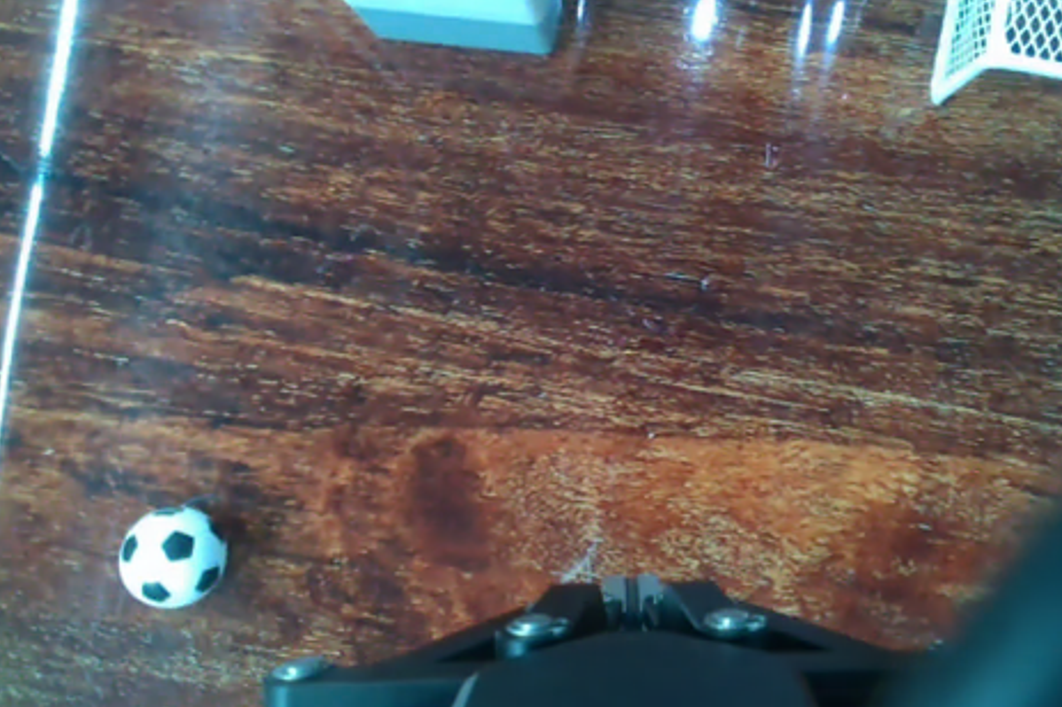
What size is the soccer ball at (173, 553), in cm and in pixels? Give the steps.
Physical size ≈ 3.4 cm
Endpoints: (173, 508), (173, 607)
Apparent size = 607 - 508 = 99 px
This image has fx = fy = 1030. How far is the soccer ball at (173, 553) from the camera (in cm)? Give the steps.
Depth = focal length · physical size / apparent size = 1030 · 3.4 / 99 = 35.4 cm
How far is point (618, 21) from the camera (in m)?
0.41
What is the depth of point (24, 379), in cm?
39.8
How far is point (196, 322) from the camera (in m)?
0.40
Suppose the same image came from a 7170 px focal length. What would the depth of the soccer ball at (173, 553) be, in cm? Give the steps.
Depth = focal length · physical size / apparent size = 7170 · 3.4 / 99 = 246.2 cm
